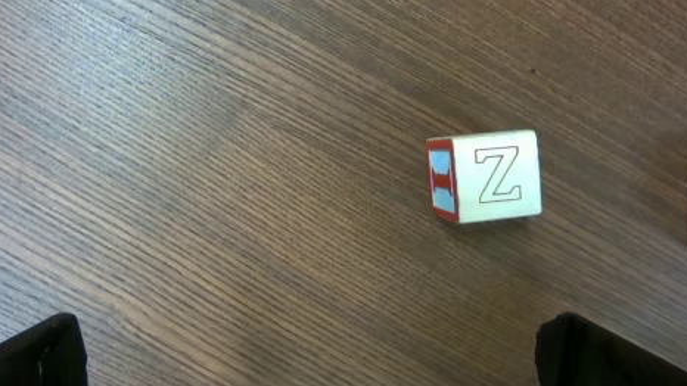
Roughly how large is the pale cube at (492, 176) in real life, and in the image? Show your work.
True size: about 3.7 cm
Edge pixels: (431, 182), (538, 172)
Size in pixels = sqrt((538 - 431)^2 + (182 - 172)^2) = 107 px
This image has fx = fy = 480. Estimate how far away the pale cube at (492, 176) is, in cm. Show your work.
Distance = focal length * true size / size in pixels = 480 * 3.7 / 107 = 16.6 cm
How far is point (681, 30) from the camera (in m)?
0.201
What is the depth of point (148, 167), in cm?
18.3
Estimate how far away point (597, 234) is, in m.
0.201
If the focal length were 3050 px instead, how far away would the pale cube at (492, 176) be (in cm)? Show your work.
Distance = focal length * true size / size in pixels = 3050 * 3.7 / 107 = 105.5 cm
